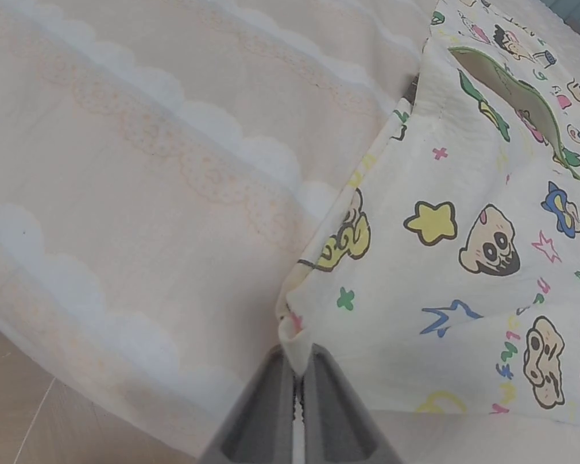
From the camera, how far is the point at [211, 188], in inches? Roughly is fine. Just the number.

4

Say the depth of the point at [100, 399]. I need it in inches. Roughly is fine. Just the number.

3

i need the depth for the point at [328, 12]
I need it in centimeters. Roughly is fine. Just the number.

17

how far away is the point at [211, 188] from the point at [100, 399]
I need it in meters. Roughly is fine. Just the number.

0.08

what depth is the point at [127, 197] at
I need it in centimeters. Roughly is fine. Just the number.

9

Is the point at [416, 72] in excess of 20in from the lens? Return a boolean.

false

